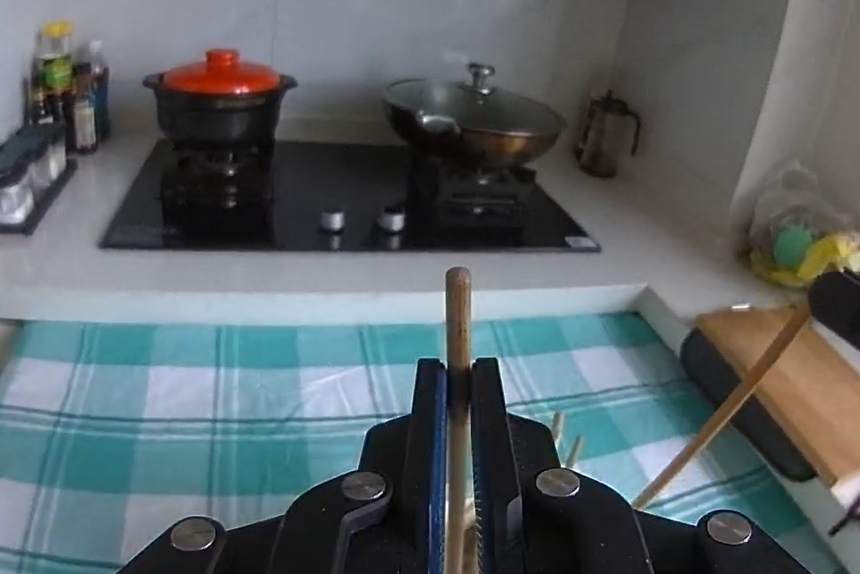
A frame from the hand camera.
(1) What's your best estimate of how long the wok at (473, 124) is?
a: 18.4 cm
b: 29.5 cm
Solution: b
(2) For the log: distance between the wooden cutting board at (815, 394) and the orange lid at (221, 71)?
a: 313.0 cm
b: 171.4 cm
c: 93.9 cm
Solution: c
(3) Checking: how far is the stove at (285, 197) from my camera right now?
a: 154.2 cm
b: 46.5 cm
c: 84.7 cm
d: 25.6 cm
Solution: c
